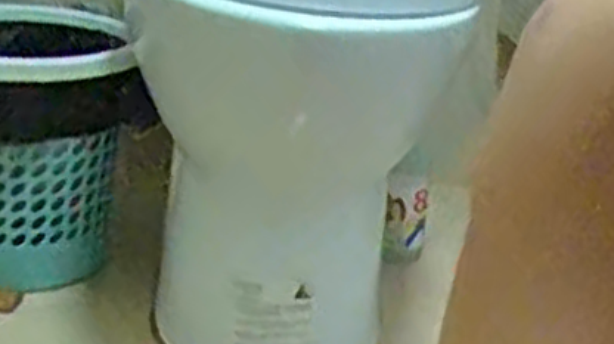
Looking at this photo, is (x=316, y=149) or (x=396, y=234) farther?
(x=396, y=234)

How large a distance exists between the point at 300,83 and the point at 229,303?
0.214 metres

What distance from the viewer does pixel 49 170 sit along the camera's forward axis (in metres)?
1.101

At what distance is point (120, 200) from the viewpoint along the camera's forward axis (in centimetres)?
116.3

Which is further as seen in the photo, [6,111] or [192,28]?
[6,111]

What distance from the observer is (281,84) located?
2.972ft

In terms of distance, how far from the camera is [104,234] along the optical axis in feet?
3.817

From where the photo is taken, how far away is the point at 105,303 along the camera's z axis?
44.80 inches

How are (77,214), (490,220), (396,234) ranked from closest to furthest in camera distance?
(490,220) → (77,214) → (396,234)

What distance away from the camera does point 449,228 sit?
1.313 m

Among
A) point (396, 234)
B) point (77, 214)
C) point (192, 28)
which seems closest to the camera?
point (192, 28)

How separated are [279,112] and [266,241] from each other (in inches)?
4.92

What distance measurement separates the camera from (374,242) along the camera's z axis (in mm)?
1077

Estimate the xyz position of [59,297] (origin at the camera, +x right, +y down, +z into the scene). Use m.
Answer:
(-0.262, 0.133, 1.123)

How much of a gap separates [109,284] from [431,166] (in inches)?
16.12

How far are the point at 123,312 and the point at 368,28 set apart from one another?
1.400 feet

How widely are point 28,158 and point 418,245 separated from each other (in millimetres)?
481

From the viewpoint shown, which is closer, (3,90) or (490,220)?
(490,220)

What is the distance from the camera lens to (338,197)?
1004 millimetres

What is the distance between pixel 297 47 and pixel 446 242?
0.491 meters

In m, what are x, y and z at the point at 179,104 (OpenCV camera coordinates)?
(-0.111, -0.059, 0.918)

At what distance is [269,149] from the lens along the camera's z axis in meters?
0.922

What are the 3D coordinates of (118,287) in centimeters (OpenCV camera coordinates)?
(-20.7, 12.7, 116.1)
